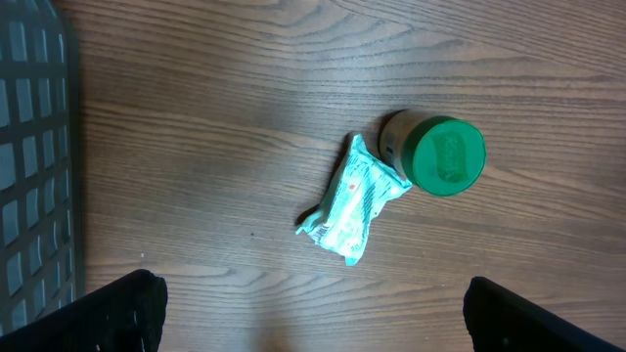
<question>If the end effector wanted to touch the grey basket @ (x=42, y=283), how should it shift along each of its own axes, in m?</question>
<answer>0.201 to the left, 0.102 down and 0.104 forward</answer>
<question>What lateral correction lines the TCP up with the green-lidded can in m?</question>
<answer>0.097 to the right</answer>
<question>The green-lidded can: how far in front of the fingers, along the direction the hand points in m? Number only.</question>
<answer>0.168</answer>
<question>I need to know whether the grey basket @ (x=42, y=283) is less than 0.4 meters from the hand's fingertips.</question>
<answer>yes</answer>
